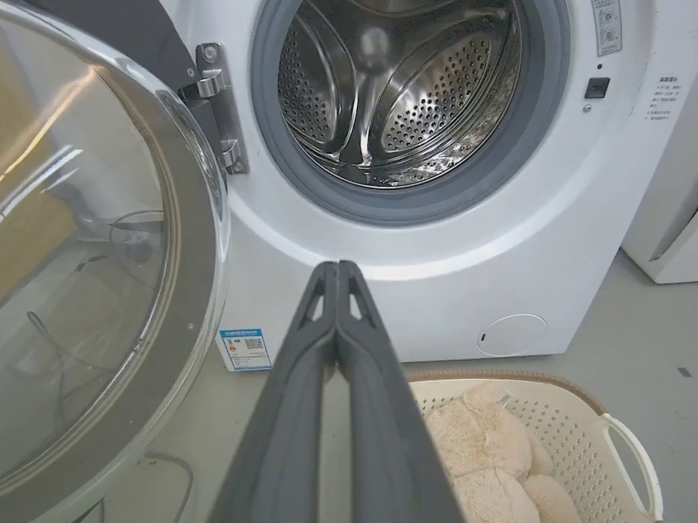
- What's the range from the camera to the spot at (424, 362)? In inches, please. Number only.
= 25.9
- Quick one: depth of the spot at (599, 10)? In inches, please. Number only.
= 13.2
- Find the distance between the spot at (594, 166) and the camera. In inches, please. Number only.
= 16.8
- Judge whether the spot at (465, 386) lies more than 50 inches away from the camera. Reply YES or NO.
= NO.
